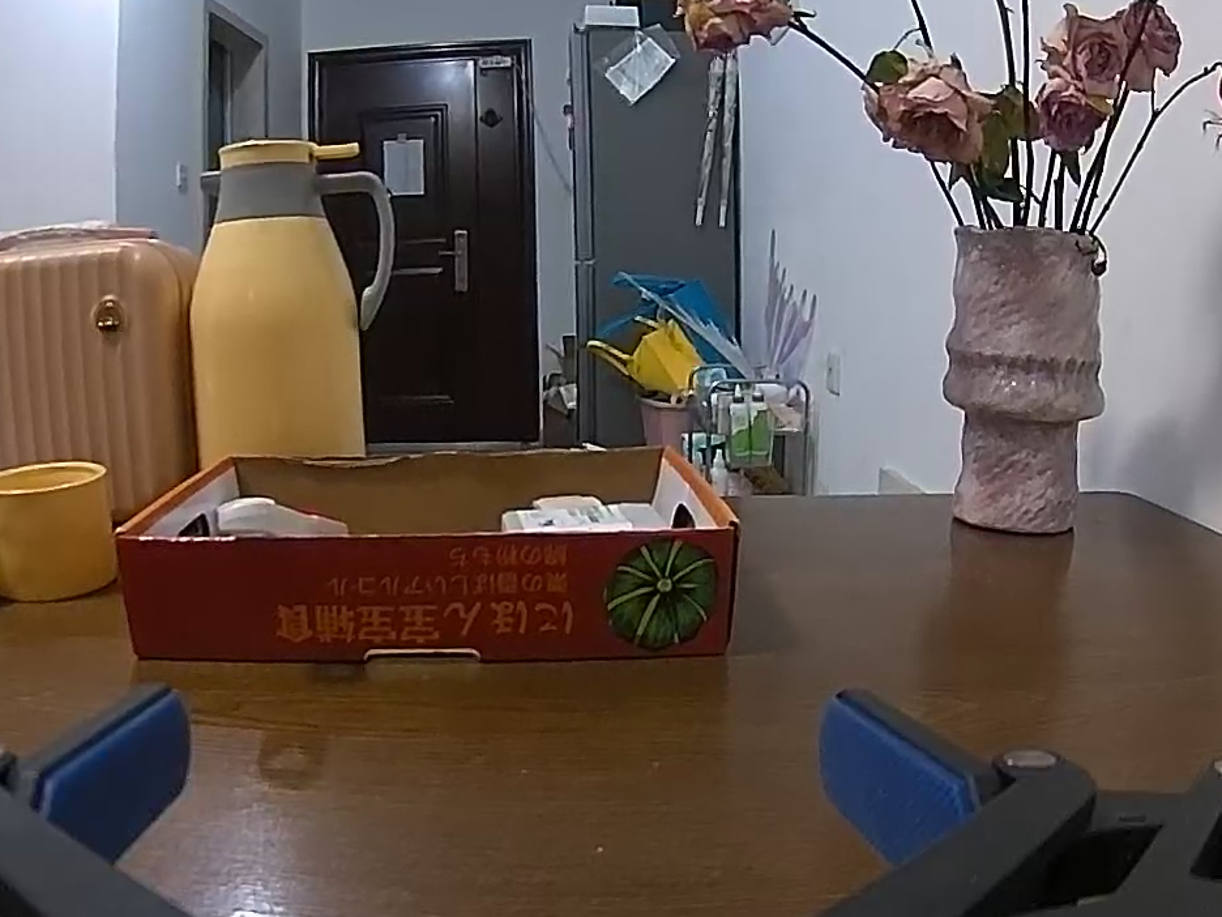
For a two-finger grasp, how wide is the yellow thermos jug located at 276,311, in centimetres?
14.9cm
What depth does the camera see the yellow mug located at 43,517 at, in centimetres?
59.3cm
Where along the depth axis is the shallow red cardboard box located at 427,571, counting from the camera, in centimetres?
49.4cm
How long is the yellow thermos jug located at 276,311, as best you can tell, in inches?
10.1in
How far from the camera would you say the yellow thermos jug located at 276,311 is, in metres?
0.736m
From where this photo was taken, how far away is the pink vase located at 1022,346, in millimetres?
669mm
